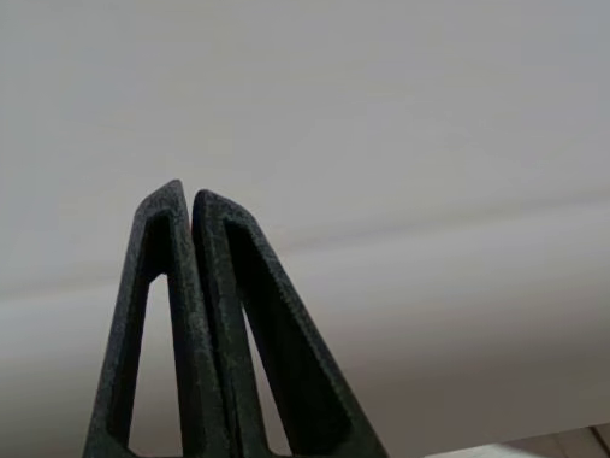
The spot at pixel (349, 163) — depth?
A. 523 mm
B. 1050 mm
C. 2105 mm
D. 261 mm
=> D
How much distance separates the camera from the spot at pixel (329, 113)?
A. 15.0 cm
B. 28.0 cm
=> B
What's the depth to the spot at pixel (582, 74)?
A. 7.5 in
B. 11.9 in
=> B
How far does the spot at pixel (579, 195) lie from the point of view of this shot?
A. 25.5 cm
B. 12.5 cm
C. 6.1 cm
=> A
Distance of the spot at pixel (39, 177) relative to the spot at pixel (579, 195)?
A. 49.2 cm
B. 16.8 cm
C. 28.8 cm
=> B
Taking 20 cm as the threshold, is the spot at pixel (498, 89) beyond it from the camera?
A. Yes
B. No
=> A
